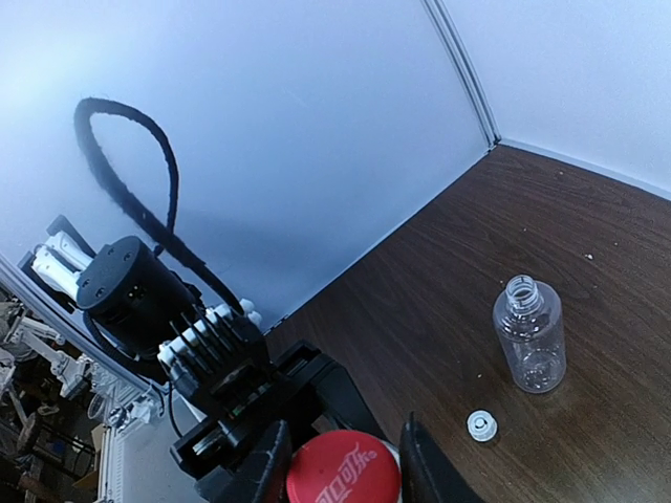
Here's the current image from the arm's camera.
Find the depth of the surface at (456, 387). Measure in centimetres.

About 42.0 cm.

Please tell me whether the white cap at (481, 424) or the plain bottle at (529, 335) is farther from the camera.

The white cap.

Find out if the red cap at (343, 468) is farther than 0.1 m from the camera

no

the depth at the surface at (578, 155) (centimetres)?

Maybe 56.4 cm.

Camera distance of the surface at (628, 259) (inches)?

I'd say 15.1 in.

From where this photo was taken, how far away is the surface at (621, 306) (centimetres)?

Depth: 35.3 cm.

